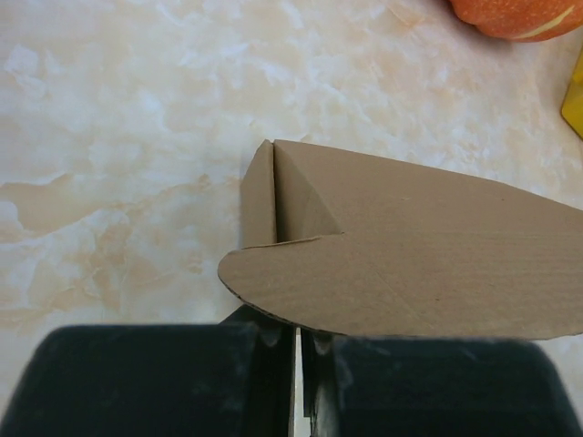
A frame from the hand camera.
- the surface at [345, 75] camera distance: 10.9 inches
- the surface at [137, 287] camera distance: 7.3 inches
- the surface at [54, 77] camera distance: 7.5 inches
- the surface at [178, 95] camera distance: 8.6 inches
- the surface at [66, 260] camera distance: 6.9 inches
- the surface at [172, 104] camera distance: 8.5 inches
